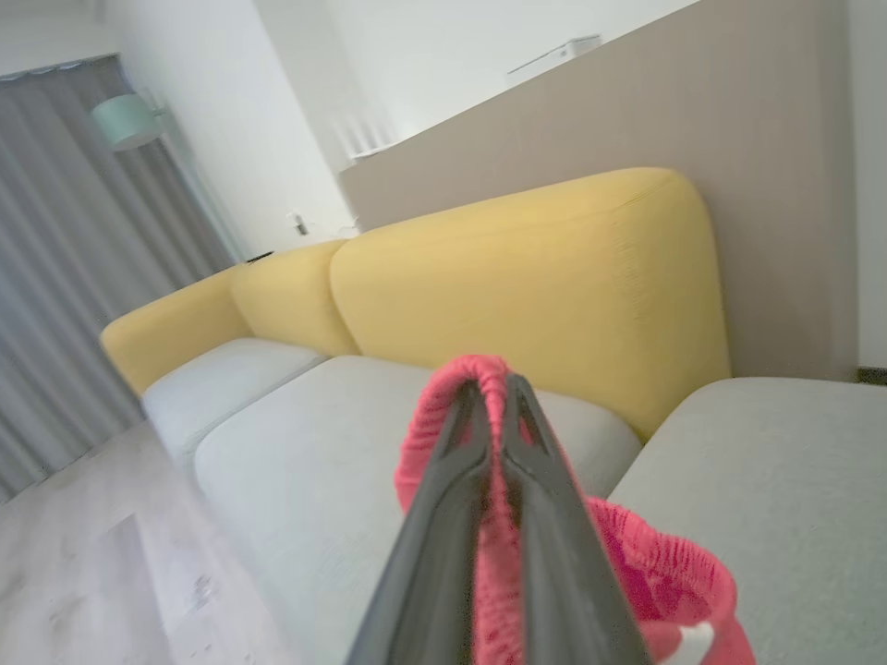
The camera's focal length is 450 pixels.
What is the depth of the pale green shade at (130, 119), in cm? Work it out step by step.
Physical span ≈ 27.5 cm
Opposite edges: (103, 135), (150, 108)
Apparent span = sqrt((150 - 103)^2 + (135 - 108)^2) = 54 px
Depth = focal length * physical span / apparent span = 450 * 27.5 / 54 = 229.2 cm
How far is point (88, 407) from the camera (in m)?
2.683
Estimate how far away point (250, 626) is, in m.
1.057
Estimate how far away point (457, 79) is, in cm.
142.1
